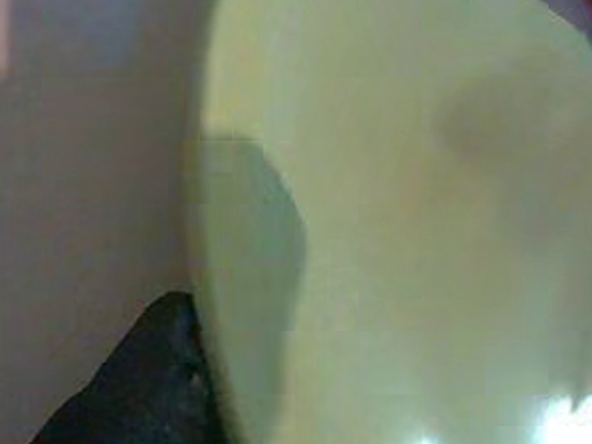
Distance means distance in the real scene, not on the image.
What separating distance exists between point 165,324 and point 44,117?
4.8 centimetres

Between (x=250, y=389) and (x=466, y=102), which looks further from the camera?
(x=466, y=102)

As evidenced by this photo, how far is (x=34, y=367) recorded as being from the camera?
102 millimetres

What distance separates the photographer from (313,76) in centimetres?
13.1

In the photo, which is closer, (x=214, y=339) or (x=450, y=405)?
(x=214, y=339)

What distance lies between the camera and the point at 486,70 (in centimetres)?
17.3

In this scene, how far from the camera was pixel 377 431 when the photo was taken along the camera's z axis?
0.113 meters

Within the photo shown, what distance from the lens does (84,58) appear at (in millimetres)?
130

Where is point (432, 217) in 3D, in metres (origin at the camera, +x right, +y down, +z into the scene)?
(0.025, -0.001, 0.147)

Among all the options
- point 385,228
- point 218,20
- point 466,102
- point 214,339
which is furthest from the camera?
point 466,102

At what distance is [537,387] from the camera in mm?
143

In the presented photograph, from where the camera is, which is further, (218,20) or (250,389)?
(218,20)

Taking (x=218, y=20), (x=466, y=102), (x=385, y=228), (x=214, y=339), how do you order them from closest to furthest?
1. (x=214, y=339)
2. (x=218, y=20)
3. (x=385, y=228)
4. (x=466, y=102)

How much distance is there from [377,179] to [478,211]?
0.028 m

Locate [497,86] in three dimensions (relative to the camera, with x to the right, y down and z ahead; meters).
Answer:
(0.044, -0.030, 0.175)

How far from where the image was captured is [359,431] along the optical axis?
0.363 ft

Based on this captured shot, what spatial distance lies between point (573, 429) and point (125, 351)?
0.096 m

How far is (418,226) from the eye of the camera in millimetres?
143

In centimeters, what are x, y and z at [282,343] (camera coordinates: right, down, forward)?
(-0.2, 1.6, 10.4)

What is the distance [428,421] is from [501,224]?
52 mm

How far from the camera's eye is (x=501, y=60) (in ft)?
0.582

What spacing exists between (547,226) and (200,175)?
3.82 inches
